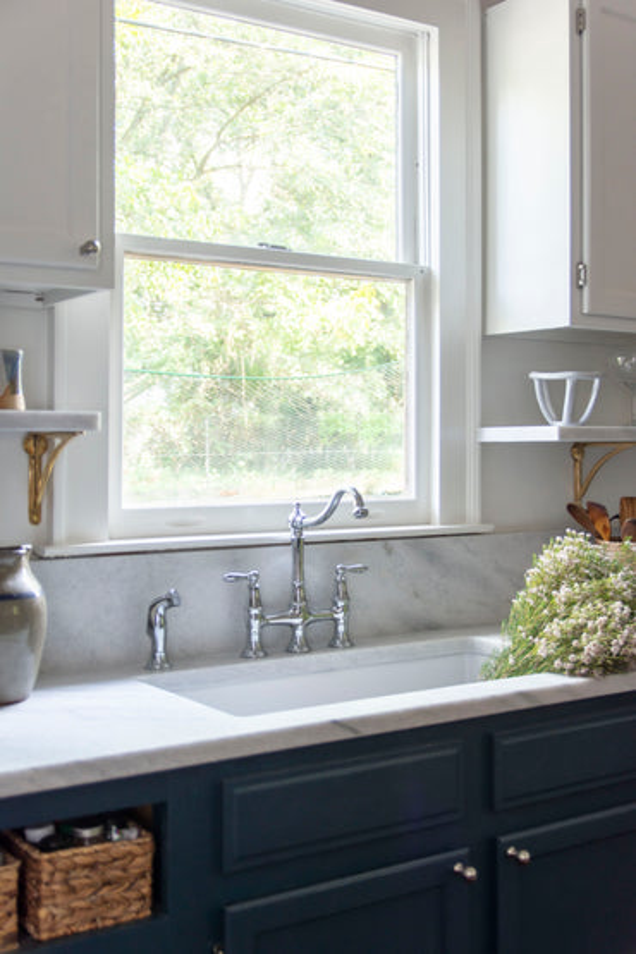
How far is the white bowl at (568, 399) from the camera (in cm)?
290.2
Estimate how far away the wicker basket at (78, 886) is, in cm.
167.8
